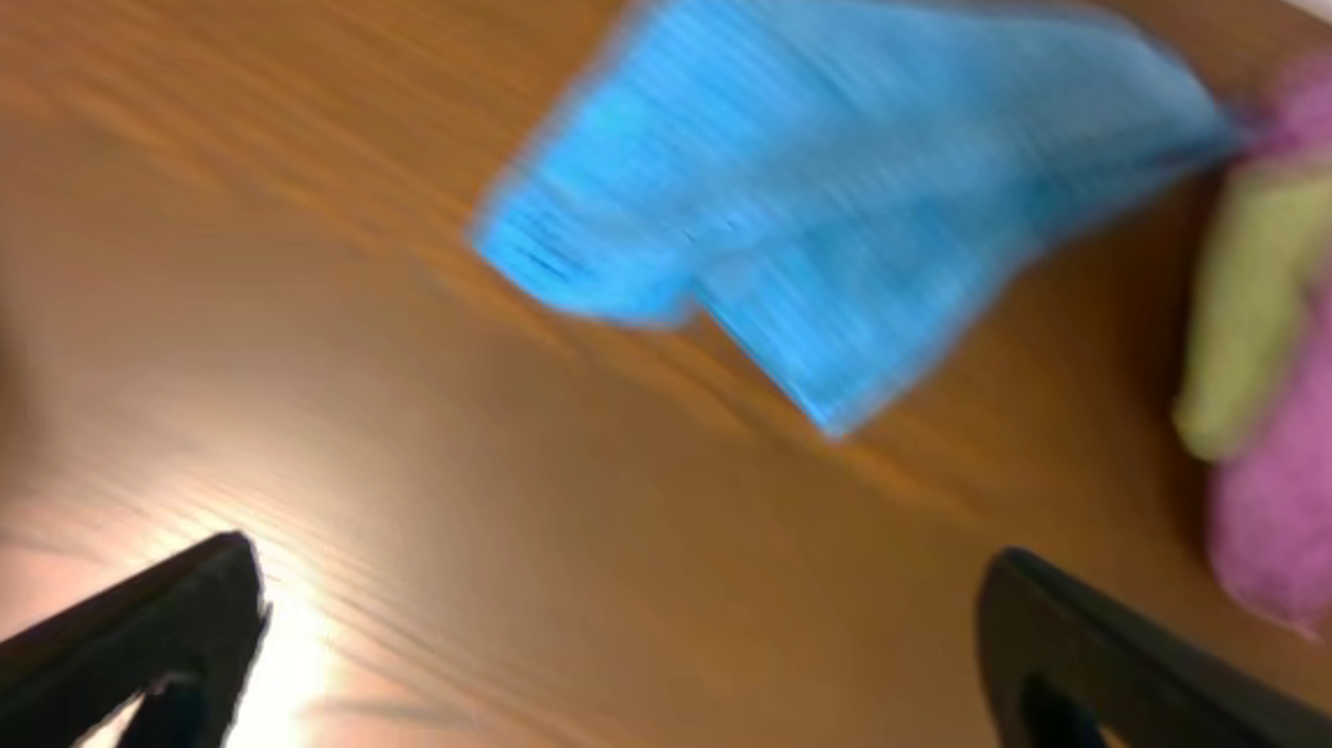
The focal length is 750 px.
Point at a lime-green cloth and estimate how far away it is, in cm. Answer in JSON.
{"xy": [1265, 253], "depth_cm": 35.7}
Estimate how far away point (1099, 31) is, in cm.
40.8
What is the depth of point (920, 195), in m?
0.393
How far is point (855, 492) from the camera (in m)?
0.380
